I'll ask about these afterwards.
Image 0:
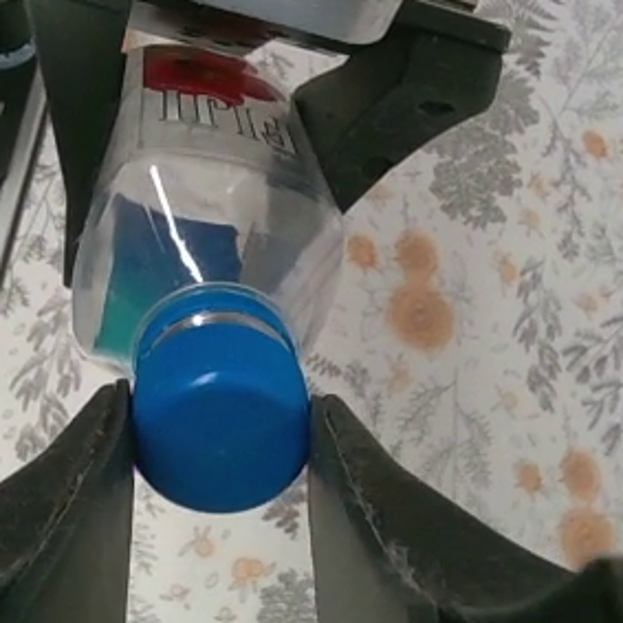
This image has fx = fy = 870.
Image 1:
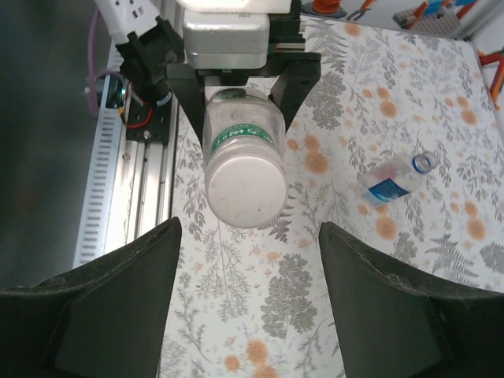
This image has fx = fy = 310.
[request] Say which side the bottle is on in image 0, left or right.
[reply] left
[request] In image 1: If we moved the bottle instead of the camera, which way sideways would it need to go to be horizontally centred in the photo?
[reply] left
